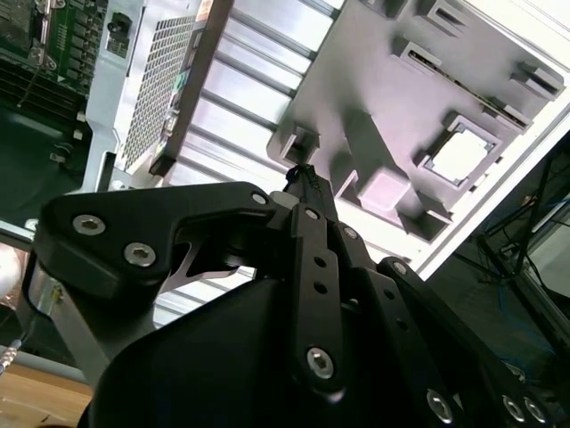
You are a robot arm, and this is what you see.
**Question:** camera to the surface at (522, 312) distance pls
(in cm) Tell me briefly.
**Answer:** Depth: 163.8 centimetres.

**Question:** I'd like to know which is nearer the camera: the surface at (479, 214) or the surface at (440, 65). Tell me briefly.
**Answer:** The surface at (440, 65), it seems.

**Question:** what is distance of the surface at (364, 173) to the camera
(in cm) Tell me briefly.
**Answer:** Depth: 25.5 centimetres.

**Question:** Compare the depth of the surface at (126, 234) and the surface at (433, 201); which is closer to the camera? Tell me briefly.
**Answer:** That's the surface at (126, 234).

**Question:** For this image, is the surface at (382, 225) less than 31 centimetres away from the camera?
**Answer:** No

